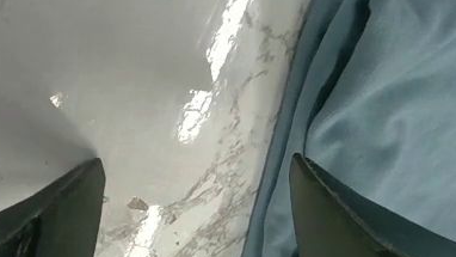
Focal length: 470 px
Q1. Lateral offset, tool tip to the blue fabric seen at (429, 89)?
a. right by 8cm b. left by 8cm
A1. a. right by 8cm

Q2. 1.6cm forward along the gripper axis — would that still leave it short of the blue fabric?
a. No b. Yes
A2. b. Yes

